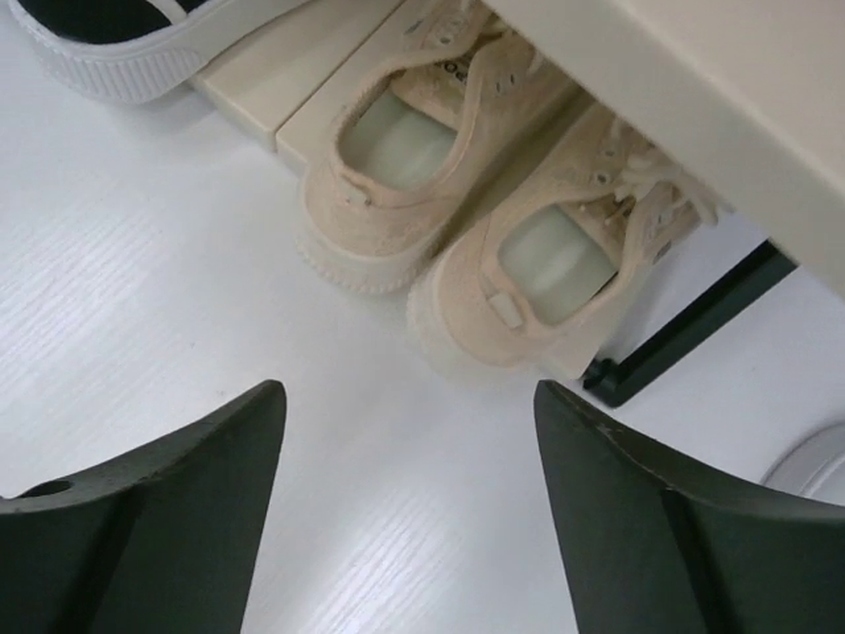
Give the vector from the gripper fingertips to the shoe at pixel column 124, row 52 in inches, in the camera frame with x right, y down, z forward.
(-5.5, -5.9, 3.9)
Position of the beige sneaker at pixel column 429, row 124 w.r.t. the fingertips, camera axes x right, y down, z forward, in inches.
(0.3, -4.8, 4.7)
